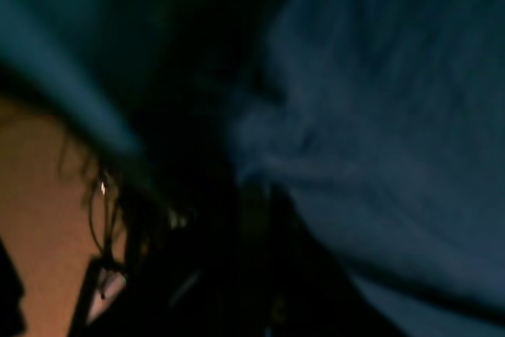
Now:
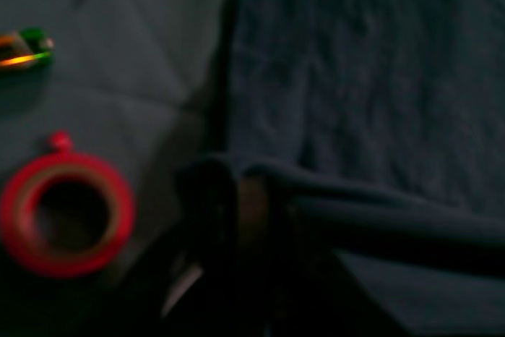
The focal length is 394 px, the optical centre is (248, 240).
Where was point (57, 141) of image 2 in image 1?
out of view
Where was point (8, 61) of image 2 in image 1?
out of view
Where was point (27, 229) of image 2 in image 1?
out of view
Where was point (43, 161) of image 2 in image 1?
out of view
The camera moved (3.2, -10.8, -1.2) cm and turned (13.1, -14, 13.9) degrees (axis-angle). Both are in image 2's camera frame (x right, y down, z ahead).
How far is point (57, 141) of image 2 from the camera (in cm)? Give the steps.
In image 1: out of view, so can't triangulate
Depth by eye ≈ 16.1 cm
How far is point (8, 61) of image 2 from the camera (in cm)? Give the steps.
In image 1: out of view, so can't triangulate
Depth by eye ≈ 15.6 cm
